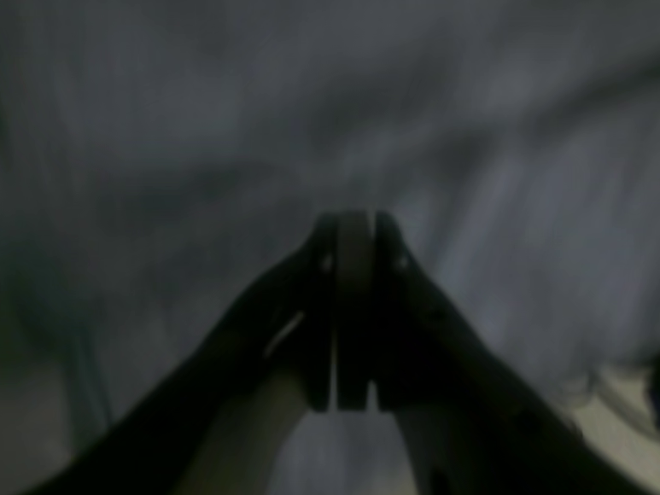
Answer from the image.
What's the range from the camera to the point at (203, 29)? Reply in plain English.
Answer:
153 mm or so.
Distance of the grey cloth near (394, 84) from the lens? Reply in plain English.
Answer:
I'd estimate 154 mm.
